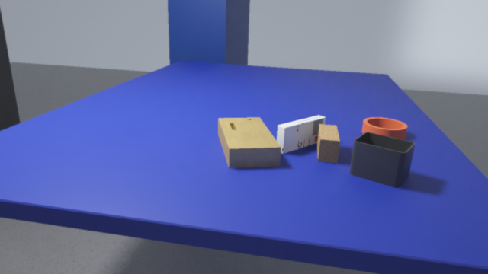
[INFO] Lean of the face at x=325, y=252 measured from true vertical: 0 degrees
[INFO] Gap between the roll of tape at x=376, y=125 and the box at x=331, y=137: 11 cm
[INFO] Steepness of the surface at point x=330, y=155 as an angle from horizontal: 90 degrees
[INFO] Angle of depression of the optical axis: 20 degrees
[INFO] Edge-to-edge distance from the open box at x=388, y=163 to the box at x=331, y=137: 3 cm
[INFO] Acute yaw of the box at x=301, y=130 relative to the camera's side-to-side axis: 40 degrees
